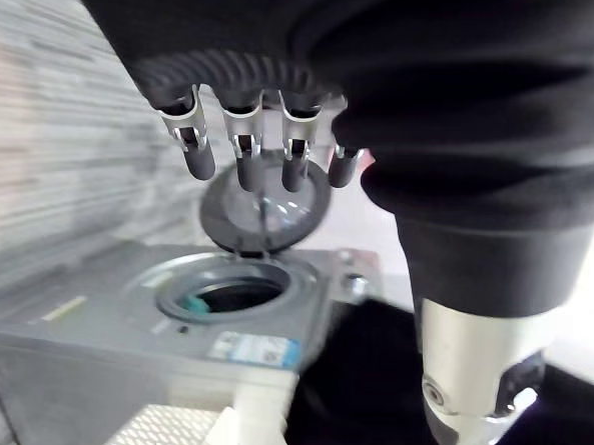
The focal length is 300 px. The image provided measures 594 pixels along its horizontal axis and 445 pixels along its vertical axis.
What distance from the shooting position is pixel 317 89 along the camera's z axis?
0.082 metres

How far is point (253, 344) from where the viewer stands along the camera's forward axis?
495mm

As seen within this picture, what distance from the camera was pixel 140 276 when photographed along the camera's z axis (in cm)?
77.3

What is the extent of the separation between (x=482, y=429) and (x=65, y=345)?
62.9cm

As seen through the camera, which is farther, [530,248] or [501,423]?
[501,423]

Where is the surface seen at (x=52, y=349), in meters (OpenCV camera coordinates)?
(-0.412, 0.215, 0.522)

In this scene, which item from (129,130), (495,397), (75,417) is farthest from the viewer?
(129,130)

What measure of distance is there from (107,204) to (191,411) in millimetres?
638

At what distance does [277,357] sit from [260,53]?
1.509 feet

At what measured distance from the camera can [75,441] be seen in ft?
1.865

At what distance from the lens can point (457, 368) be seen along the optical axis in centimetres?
9.1

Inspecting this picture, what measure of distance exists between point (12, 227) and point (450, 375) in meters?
0.843

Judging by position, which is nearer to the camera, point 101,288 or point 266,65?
point 266,65

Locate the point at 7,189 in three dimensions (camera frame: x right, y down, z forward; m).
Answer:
(-0.588, -0.067, 0.637)

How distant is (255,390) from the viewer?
1.416 ft

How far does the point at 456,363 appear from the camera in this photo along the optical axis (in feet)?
0.295

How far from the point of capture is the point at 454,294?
2.92 inches

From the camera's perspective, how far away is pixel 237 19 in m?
0.060

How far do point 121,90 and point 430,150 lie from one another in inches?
41.45

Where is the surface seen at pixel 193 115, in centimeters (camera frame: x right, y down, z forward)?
(-4.5, -4.7, 13.5)

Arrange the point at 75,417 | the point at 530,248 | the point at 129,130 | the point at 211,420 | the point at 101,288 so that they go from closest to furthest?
1. the point at 530,248
2. the point at 211,420
3. the point at 75,417
4. the point at 101,288
5. the point at 129,130

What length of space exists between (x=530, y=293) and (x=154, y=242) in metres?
1.099
